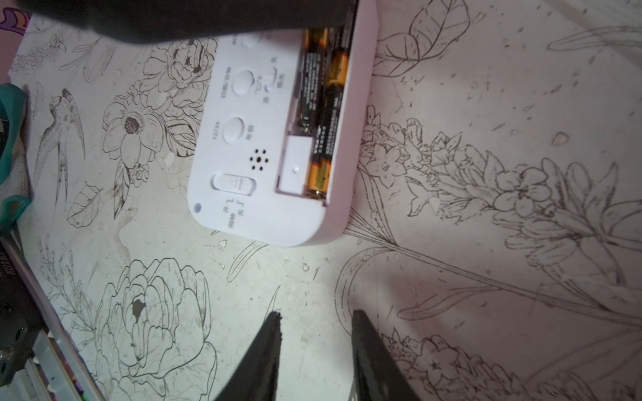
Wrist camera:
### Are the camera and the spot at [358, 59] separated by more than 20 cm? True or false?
false

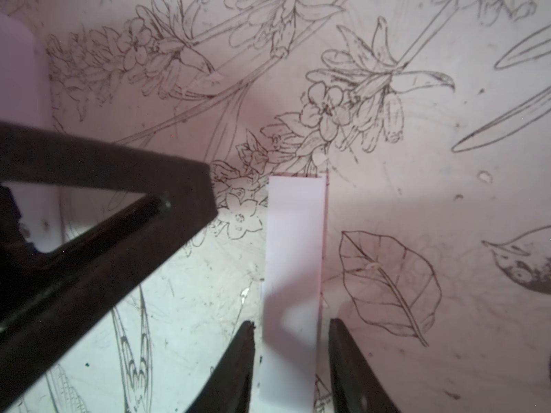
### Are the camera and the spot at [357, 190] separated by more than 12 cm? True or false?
false

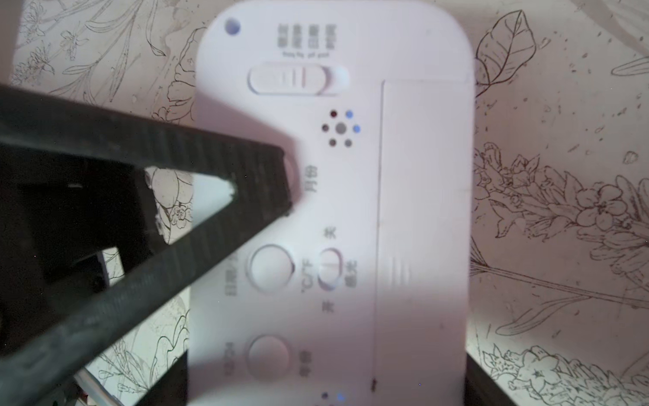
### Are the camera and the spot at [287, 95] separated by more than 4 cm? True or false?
true

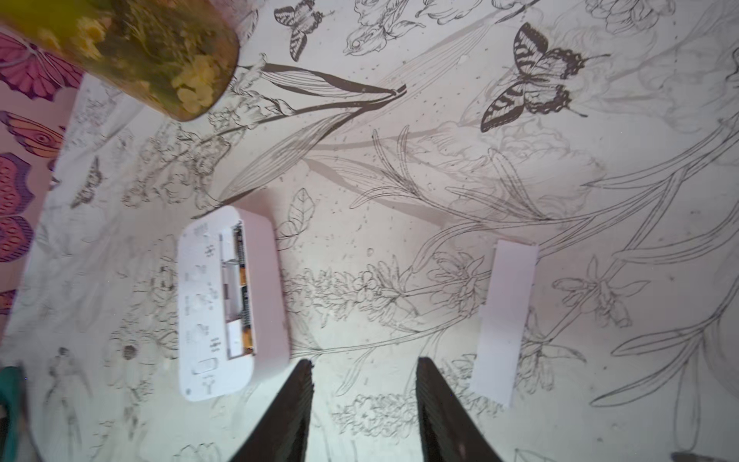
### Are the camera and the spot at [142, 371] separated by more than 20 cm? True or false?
true

